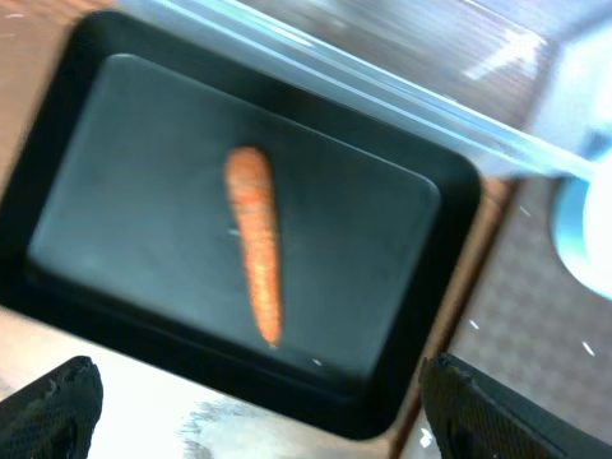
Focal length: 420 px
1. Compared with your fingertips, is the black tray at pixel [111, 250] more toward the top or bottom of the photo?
Top
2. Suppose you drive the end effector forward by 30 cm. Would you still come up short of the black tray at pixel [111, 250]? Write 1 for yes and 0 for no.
0
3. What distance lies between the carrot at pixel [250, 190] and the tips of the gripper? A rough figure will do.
Around 17 cm
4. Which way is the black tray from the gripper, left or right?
Left
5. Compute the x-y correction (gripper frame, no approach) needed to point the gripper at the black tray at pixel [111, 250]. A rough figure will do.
Left 10 cm and down 6 cm
